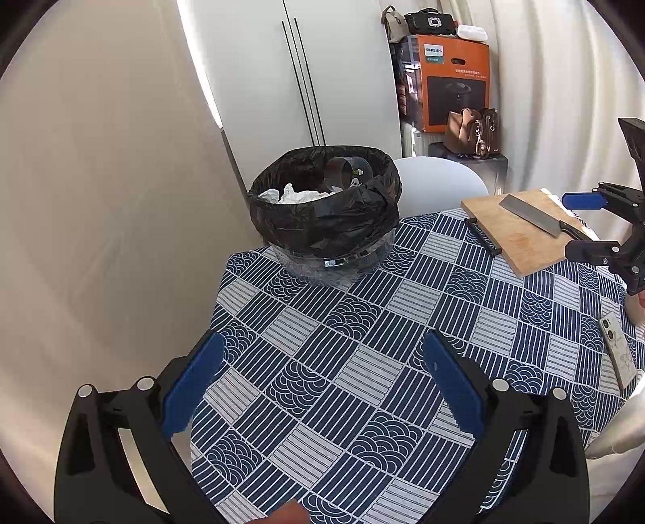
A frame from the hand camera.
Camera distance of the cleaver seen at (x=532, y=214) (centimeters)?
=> 44.1
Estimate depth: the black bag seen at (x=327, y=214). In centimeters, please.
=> 30.0
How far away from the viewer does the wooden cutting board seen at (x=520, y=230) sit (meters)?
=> 0.422
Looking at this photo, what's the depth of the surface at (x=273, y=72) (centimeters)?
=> 99.7
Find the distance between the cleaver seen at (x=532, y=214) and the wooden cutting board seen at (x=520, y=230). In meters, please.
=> 0.092
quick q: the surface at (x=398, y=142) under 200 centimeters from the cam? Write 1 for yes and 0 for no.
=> 1
